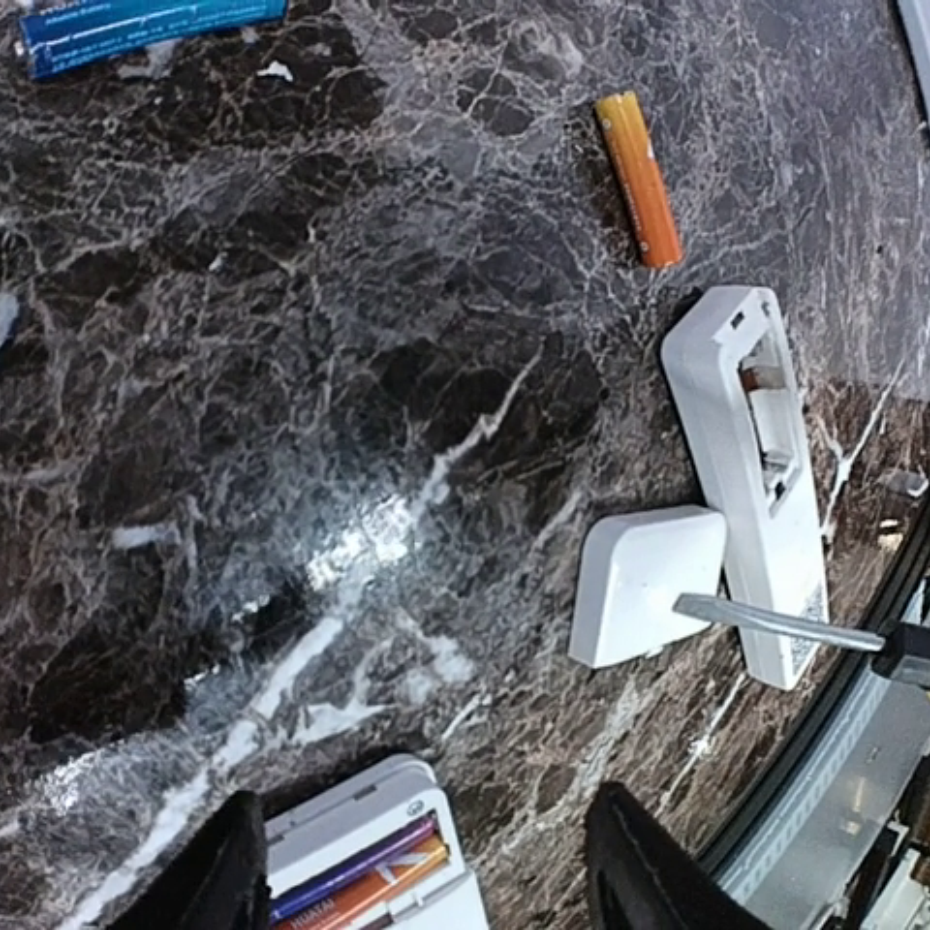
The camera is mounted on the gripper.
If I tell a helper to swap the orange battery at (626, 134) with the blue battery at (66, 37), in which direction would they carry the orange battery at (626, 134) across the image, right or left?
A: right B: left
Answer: B
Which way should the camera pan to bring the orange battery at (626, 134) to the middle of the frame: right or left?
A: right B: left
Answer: A
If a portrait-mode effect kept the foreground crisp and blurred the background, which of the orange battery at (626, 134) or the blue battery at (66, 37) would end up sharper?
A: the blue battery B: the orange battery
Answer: A
